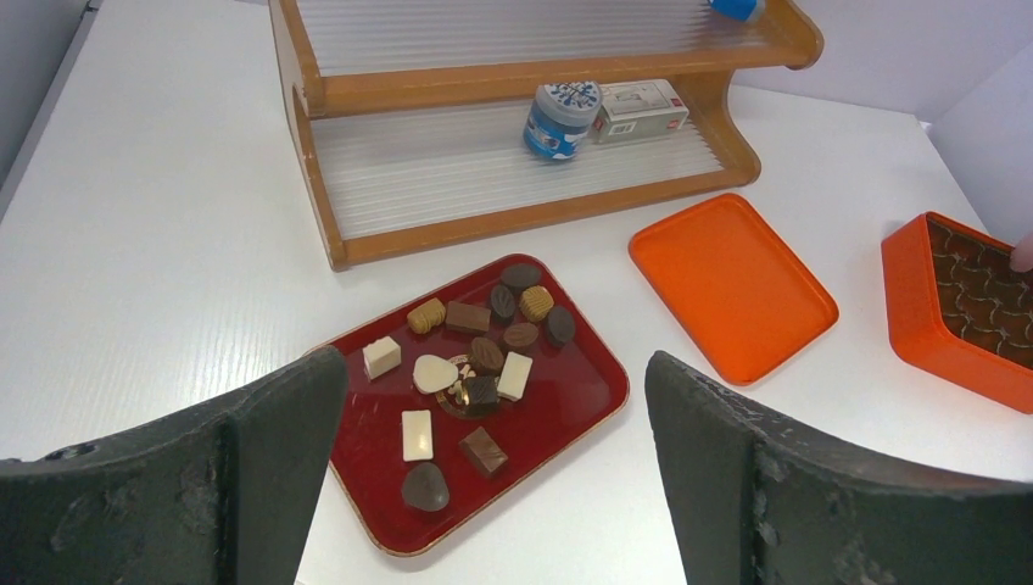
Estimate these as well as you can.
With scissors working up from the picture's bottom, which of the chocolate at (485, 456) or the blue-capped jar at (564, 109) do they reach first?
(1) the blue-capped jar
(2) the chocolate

2

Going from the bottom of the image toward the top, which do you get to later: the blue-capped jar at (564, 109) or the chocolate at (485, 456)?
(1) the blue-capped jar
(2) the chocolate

1

